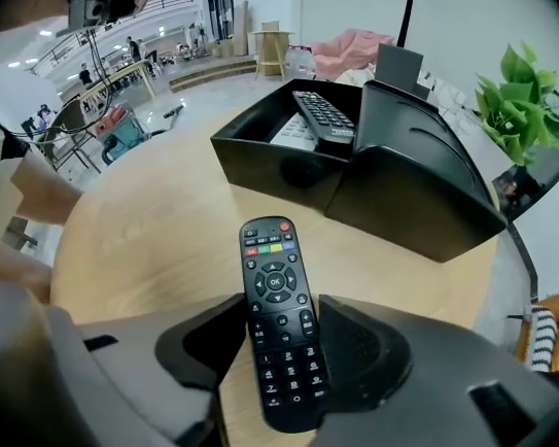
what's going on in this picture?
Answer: a gripper is reaching over a round wooden table at a black remote control, with a black box holding another remote behind it and a large bright room in the background.
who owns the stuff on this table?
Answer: can't tell from the photo
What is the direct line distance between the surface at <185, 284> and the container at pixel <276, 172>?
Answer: About 12.2 cm.
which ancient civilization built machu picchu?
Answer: the inca
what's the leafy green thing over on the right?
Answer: it looks like a plant with bright green leaves.
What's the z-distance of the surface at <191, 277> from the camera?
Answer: About 11.7 cm.
